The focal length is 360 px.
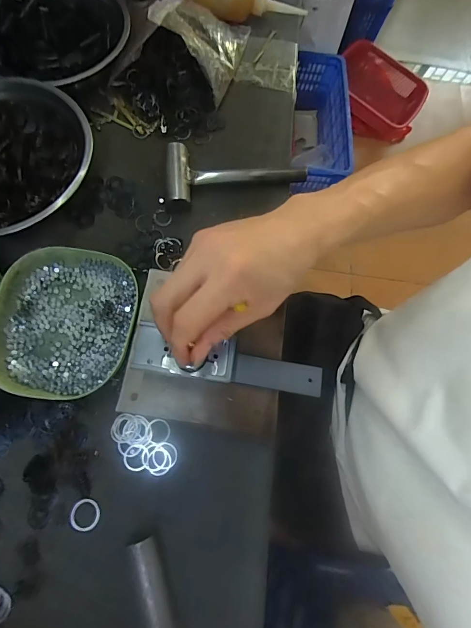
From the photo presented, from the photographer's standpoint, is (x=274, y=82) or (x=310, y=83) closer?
(x=274, y=82)

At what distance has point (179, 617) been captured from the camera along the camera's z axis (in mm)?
308

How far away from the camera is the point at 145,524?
0.331m

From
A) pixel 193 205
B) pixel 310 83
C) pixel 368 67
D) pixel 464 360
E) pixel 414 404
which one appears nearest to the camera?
pixel 464 360

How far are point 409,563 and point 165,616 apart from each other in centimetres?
19.8

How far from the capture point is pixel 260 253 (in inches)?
9.84

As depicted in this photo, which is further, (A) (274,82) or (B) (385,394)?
(A) (274,82)

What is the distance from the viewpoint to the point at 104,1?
0.452 meters

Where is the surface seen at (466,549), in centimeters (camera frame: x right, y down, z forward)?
(15.6, 15.9, 26.7)

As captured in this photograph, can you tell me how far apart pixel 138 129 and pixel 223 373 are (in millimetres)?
344

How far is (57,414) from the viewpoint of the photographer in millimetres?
349

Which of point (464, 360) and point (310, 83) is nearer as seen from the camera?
point (464, 360)

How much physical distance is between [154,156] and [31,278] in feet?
0.689

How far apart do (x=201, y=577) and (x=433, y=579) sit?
18.0cm

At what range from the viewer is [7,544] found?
0.319m

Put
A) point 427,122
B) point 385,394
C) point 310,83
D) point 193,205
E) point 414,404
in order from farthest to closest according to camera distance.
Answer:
point 427,122 → point 310,83 → point 193,205 → point 385,394 → point 414,404

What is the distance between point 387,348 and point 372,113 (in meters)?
1.286

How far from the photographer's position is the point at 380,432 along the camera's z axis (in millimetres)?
373

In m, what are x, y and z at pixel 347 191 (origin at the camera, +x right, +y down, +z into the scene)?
(0.095, -0.106, 0.308)

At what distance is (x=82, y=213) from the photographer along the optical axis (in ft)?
1.346

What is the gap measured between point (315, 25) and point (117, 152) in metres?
1.089

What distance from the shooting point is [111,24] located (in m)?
0.462

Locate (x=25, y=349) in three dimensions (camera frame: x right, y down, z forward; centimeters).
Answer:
(-21.6, 3.6, 36.1)
